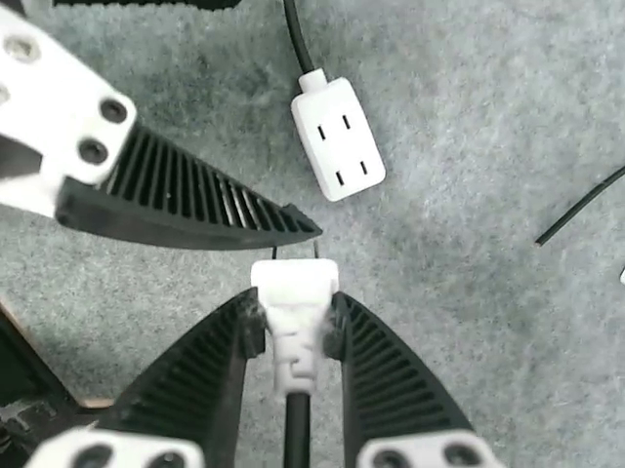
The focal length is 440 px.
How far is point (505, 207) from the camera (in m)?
0.229
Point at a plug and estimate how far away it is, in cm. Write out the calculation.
Position in the image: (295, 283)
Edge pixels: (294, 260), (298, 392)
Size in the image = sqrt((298 - 294)^2 + (392 - 260)^2) = 132 px
True size ≈ 3.6 cm
Distance from the camera = focal length * true size / size in the image = 440 * 3.6 / 132 = 12.0 cm
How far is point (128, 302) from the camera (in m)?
0.228
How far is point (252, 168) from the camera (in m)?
0.216
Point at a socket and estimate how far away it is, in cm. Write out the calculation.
Position in the image: (337, 136)
Edge pixels: (310, 72), (358, 191)
Size in the image = sqrt((358 - 310)^2 + (191 - 72)^2) = 128 px
True size ≈ 5.7 cm
Distance from the camera = focal length * true size / size in the image = 440 * 5.7 / 128 = 19.6 cm
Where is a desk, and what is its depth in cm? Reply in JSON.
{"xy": [469, 195], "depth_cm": 22.7}
